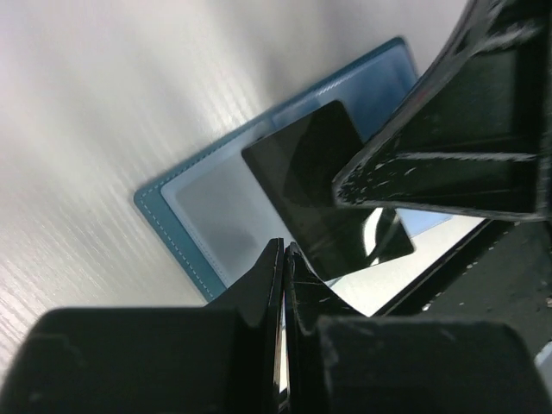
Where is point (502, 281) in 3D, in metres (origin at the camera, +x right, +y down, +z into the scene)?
(0.168, 0.056, 0.252)

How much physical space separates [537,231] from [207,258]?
256 mm

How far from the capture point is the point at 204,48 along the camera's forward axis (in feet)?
0.511

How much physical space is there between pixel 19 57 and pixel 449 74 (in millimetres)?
161

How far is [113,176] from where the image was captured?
0.147 m

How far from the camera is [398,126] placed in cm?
13.2

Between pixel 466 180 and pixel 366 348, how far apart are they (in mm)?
124

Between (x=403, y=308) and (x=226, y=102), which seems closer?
(x=226, y=102)

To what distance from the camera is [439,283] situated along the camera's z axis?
23.3cm

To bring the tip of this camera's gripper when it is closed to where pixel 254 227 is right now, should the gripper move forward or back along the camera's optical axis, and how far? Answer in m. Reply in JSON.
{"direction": "forward", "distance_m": 0.026}

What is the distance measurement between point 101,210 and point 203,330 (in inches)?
5.34

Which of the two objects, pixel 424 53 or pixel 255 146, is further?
pixel 424 53

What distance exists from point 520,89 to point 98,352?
0.137 m

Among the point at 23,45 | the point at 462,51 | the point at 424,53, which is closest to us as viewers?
the point at 462,51

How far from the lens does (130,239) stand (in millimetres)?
153

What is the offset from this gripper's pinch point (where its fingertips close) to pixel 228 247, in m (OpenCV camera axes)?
(-0.027, 0.001, 0.022)

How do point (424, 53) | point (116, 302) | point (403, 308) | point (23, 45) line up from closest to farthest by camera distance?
point (23, 45) → point (116, 302) → point (424, 53) → point (403, 308)

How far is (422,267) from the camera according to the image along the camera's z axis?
22.6 centimetres

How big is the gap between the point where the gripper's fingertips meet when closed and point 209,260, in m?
0.042

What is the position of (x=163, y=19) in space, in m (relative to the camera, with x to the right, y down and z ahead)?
(-0.052, -0.083, 0.148)

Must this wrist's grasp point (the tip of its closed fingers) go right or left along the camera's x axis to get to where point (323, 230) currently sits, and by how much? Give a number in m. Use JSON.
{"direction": "right", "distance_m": 0.021}

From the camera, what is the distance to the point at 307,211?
17.2 cm

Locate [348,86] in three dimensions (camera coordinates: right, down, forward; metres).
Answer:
(0.036, -0.064, 0.179)

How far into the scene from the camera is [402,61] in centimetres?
18.8

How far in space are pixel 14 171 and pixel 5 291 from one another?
0.050 m

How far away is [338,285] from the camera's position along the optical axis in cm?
20.1

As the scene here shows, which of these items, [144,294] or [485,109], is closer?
[485,109]
